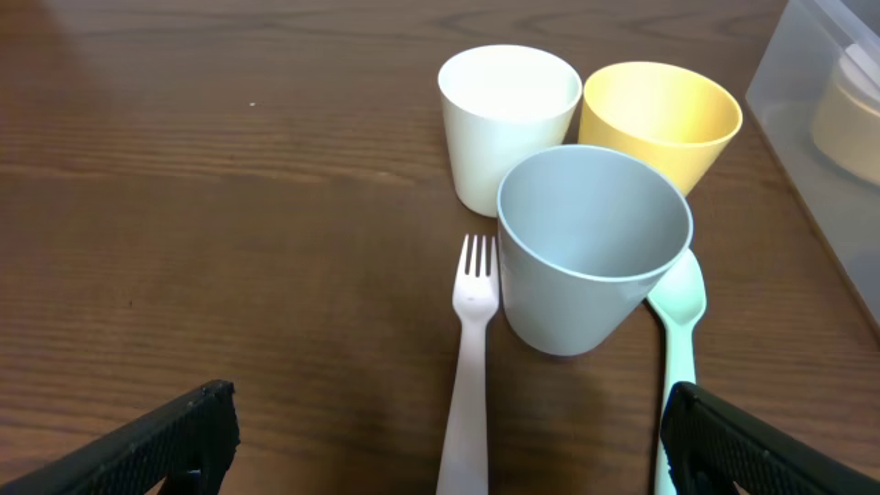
> How far is the yellow cup at (662, 114) displaced vertically from the end effector's aim, in the end effector frame?
Up: 0.028 m
> Tool tip moves 0.2 m along its heading. Still short of the grey cup at (594, 213) afterwards? Write 1 for yes and 0 for no.
0
> the fork at (477, 307) less than 0.086 m from the end effector fingertips
Write 1 for yes and 0 for no.
0
> In gripper-forward terms, how far away is the yellow cup at (662, 114) from the tips?
0.195 m
> Camera view: the grey cup at (594, 213) left or right of the gripper?
Right
